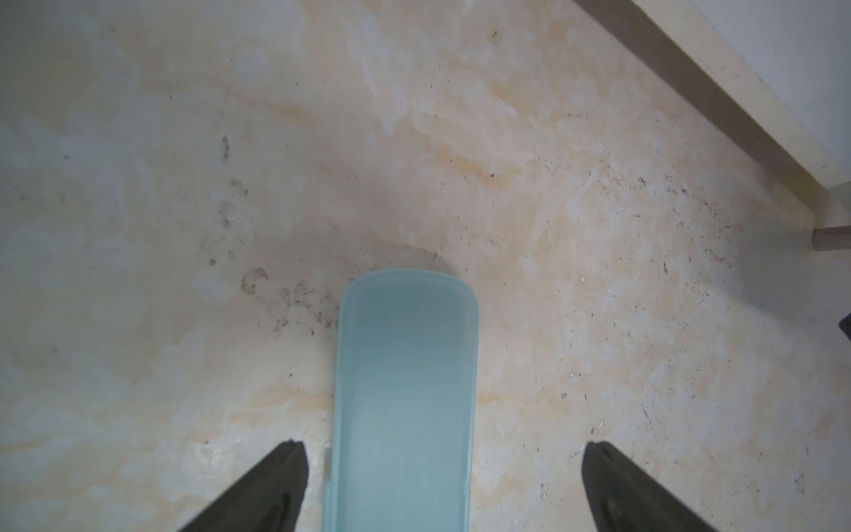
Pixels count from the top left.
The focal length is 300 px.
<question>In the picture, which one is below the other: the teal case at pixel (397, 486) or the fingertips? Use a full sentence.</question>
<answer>The teal case at pixel (397, 486) appears below the fingertips in the picture.</answer>
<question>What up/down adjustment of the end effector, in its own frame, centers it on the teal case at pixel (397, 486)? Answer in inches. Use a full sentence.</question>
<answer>For the arm to point straight at the teal case at pixel (397, 486), its up/down shift in the gripper's frame is 3.1 in down.</answer>
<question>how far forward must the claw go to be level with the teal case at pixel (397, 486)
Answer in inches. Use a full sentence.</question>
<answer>The teal case at pixel (397, 486) lies ahead of the gripper tips, along the gripper axis, by 1.4 in.</answer>
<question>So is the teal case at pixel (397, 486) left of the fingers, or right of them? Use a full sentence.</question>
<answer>Aligning the TCP with the teal case at pixel (397, 486) requires a shift to the left.</answer>
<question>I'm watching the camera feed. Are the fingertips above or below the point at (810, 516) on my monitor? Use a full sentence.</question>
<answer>The fingertips appear above the point at (810, 516) in the camera image.</answer>
